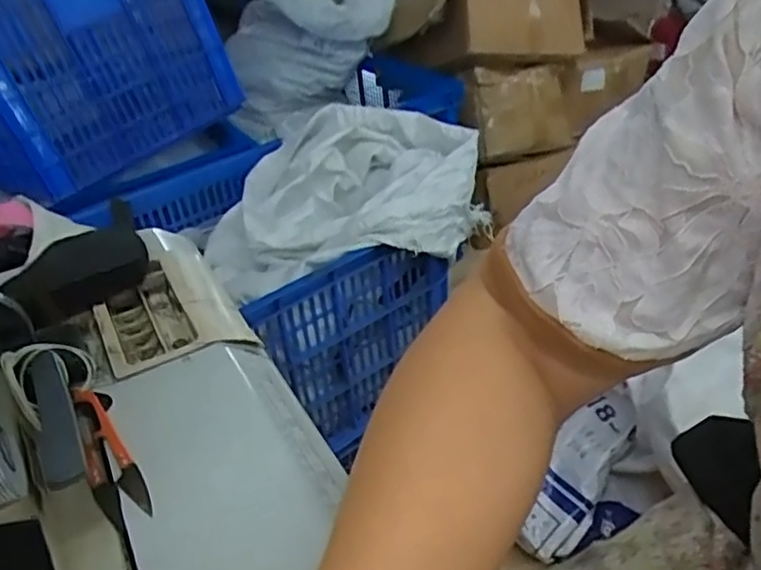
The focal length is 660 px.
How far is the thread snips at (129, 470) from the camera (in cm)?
39.5
